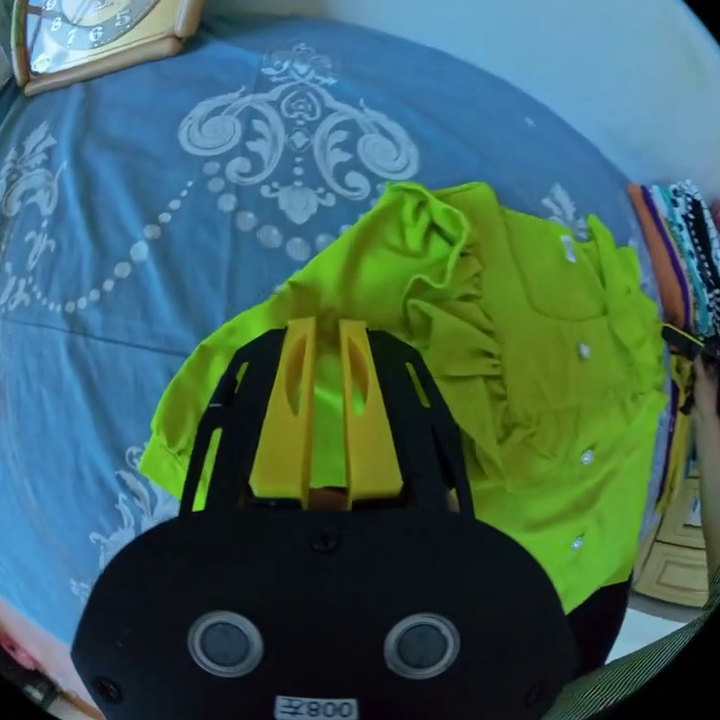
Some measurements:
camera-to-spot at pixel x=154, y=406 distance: 7.9 inches
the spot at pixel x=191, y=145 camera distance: 8.5 inches
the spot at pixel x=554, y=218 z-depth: 14.3 inches
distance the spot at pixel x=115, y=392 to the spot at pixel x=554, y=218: 25.7 inches
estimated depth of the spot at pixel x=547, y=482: 12.2 inches
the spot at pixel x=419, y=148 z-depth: 11.7 inches
